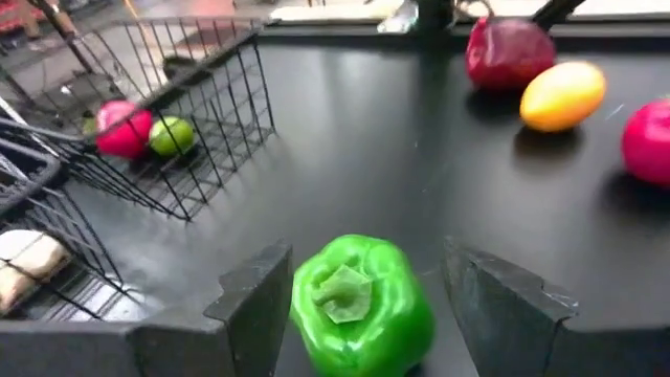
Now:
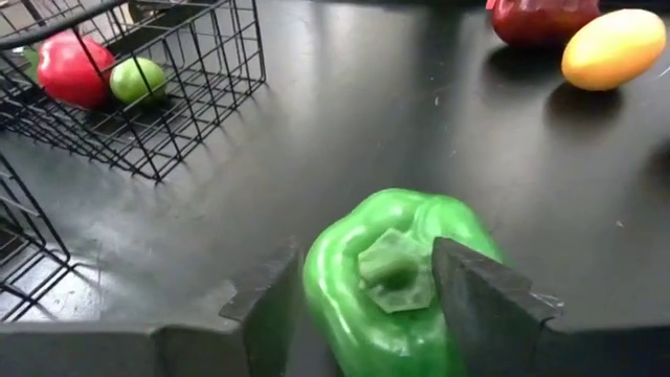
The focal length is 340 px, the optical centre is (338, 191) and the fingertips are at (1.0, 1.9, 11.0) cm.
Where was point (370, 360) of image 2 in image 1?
[327, 358]
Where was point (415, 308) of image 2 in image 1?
[354, 320]
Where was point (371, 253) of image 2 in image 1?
[329, 282]
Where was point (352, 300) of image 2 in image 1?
[316, 315]
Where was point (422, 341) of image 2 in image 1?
[356, 343]
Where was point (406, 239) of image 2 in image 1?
[353, 272]
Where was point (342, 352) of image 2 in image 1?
[310, 353]
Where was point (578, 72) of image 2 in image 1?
[533, 118]
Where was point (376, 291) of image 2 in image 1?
[330, 309]
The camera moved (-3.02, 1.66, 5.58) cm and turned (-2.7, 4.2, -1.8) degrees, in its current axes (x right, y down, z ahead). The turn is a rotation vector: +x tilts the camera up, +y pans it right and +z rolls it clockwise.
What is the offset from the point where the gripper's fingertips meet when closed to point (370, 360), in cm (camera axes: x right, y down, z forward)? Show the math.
Same point in image 1: (327, 358)
Lens distortion: small
Without the rotation = (327, 358) rotated by (2.7, -4.2, 1.8) degrees = (298, 339)
Shift in x = 298 - 370 = -72 px
Pixels from centre = 298 - 338 = -40 px
Depth = (focal length × move right - pixels from centre × move ahead) / shift = (340 × (-3.02) - (-40) × 5.58) / (-72) = (-1026.8 - (-223.2)) / (-72) = -803.6 / (-72) = 11.2 cm
Right of the camera = (x - centre x) × depth / focal length = (370 - 338) × 11.2 / 340 = 1.1 cm
Down from the camera = (y - centre y) × depth / focal length = (360 - 191) × 11.2 / 340 = 5.6 cm
From the fingertips = (right, down, depth) - fingertips = (1.1, 5.6, 11.2) - (1.0, 1.9, 11.0) = (0.1, 3.7, 0.2) cm
Between the fingers? no
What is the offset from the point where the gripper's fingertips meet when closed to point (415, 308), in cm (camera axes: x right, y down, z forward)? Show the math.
Same point in image 1: (354, 320)
Lens distortion: small
Without the rotation = (354, 320) rotated by (2.7, -4.2, 1.8) degrees = (325, 302)
Shift in x = 325 - 415 = -90 px
Pixels from centre = 325 - 338 = -13 px
Depth = (focal length × move right - pixels from centre × move ahead) / shift = (340 × (-3.02) - (-13) × 5.58) / (-90) = (-1026.8 - (-72.54)) / (-90) = -954.26 / (-90) = 10.6 cm
Right of the camera = (x - centre x) × depth / focal length = (415 - 338) × 10.6 / 340 = 2.4 cm
Down from the camera = (y - centre y) × depth / focal length = (308 - 191) × 10.6 / 340 = 3.6 cm
From the fingertips = (right, down, depth) - fingertips = (2.4, 3.6, 10.6) - (1.0, 1.9, 11.0) = (1.4, 1.7, -0.4) cm
Between the fingers? maybe
